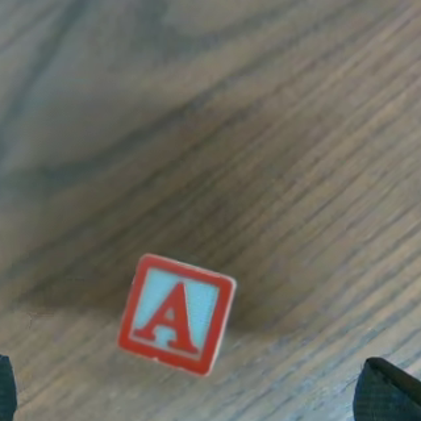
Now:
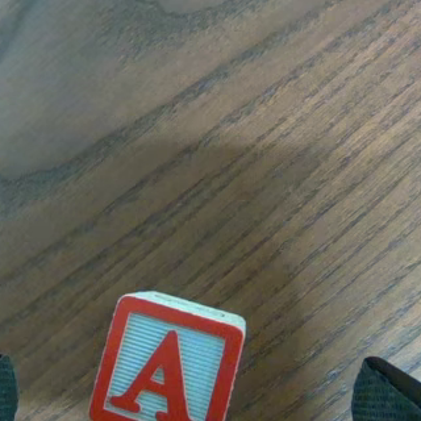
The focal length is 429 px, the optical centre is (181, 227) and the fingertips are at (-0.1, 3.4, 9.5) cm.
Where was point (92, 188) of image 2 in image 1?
[117, 177]
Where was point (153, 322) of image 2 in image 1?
[166, 276]
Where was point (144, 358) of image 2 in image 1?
[159, 302]
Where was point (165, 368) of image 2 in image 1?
[174, 309]
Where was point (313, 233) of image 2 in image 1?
[290, 216]
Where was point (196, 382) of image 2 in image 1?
[197, 319]
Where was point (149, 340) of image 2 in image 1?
[163, 288]
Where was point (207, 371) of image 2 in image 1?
[205, 311]
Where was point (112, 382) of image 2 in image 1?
[135, 319]
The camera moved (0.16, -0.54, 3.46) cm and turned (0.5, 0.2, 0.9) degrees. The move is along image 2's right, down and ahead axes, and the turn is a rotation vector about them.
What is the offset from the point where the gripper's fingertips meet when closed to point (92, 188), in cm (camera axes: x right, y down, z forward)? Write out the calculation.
Match in image 1: (117, 177)
Lens distortion: small
Corrected for the turn = (117, 177) rotated by (-0.5, -0.2, -0.9) degrees = (115, 182)
Shift in x = 115 - 92 = 23 px
Pixels from centre = 115 - 181 = -66 px
Depth = (focal length * move right - pixels from centre * move ahead) / shift = (429 * 0.16 - (-66) * 3.46) / 23 = (68.64 - (-228.36)) / 23 = 297 / 23 = 12.9 cm
Right of the camera = (x - centre x) * depth / focal length = (92 - 181) * 12.9 / 429 = -2.7 cm
Down from the camera = (y - centre y) * depth / focal length = (188 - 227) * 12.9 / 429 = -1.2 cm
From the fingertips = (right, down, depth) - fingertips = (-2.7, -1.2, 12.9) - (-0.1, 3.4, 9.5) = (-2.6, -4.6, 3.4) cm
Between the fingers? no
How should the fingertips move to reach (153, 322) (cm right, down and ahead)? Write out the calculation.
Match in image 1: (166, 276)
Lens distortion: small
Corrected for the turn = (166, 276) rotated by (-0.5, -0.2, -0.9) degrees = (165, 280)
Shift in y = 280 - 322 = -42 px
Pixels from centre = 280 - 227 = 53 px
Depth = (focal length * move down - pixels from centre * move ahead) / shift = (429 * (-0.54) - 53 * 3.46) / (-42) = (-231.66 - 183.38) / (-42) = -415.04 / (-42) = 9.9 cm
Right of the camera = (x - centre x) * depth / focal length = (153 - 181) * 9.9 / 429 = -0.6 cm
Down from the camera = (y - centre y) * depth / focal length = (322 - 227) * 9.9 / 429 = 2.2 cm
From the fingertips = (right, down, depth) - fingertips = (-0.6, 2.2, 9.9) - (-0.1, 3.4, 9.5) = (-0.5, -1.2, 0.4) cm
Between the fingers? maybe
